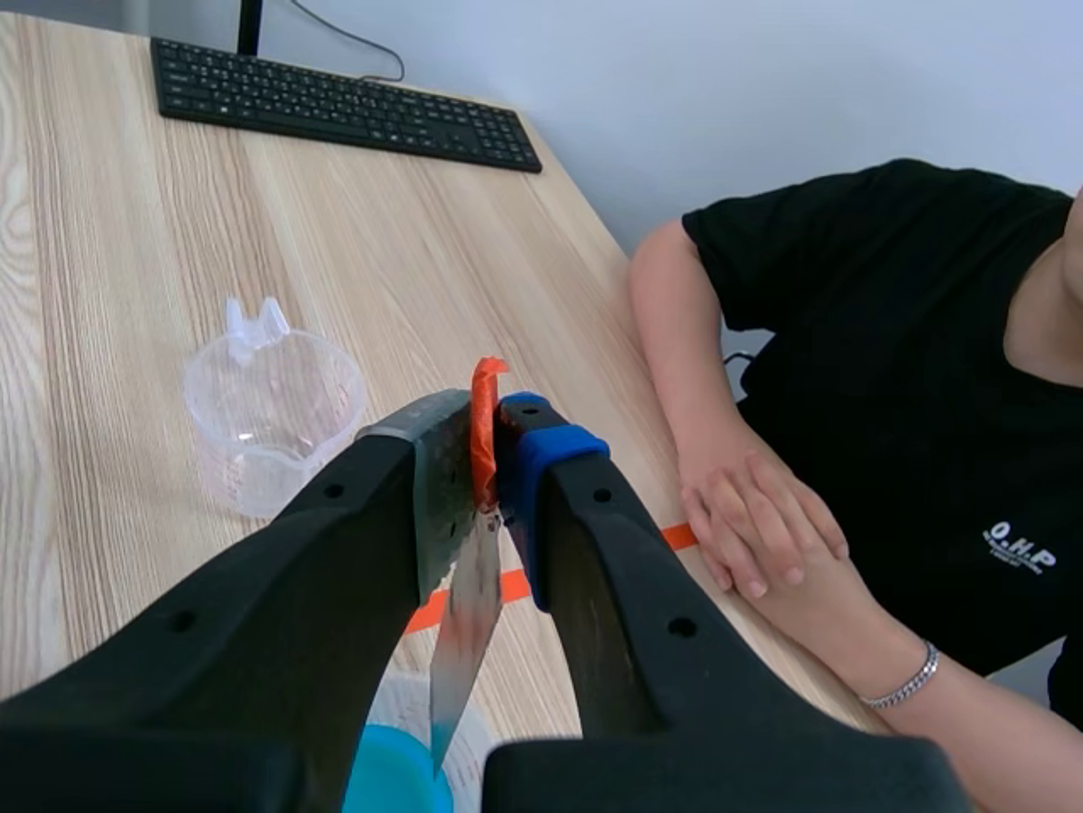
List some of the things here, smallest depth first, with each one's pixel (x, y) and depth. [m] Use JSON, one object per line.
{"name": "blue bowl", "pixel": [391, 771], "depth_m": 0.317}
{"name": "clear plastic cup", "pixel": [269, 403], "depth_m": 0.429}
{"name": "silver bracelet", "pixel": [928, 669], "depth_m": 0.465}
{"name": "black keyboard", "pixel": [224, 88], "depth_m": 0.643}

